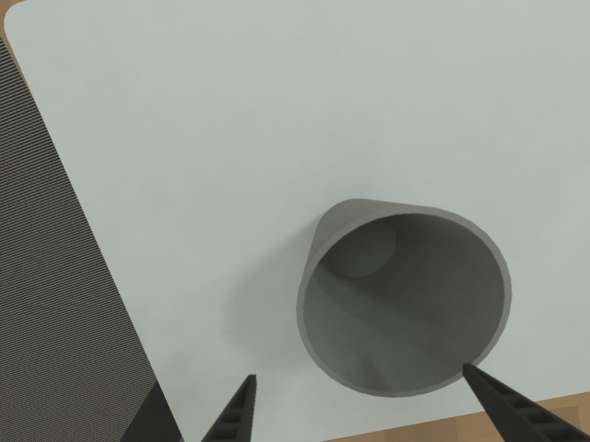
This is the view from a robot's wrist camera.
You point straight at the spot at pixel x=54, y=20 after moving 6.8 inches left and 6.2 inches up.
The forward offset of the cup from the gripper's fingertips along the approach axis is 3.2 inches.
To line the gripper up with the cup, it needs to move 1.8 inches right.
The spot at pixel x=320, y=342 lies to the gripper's left.
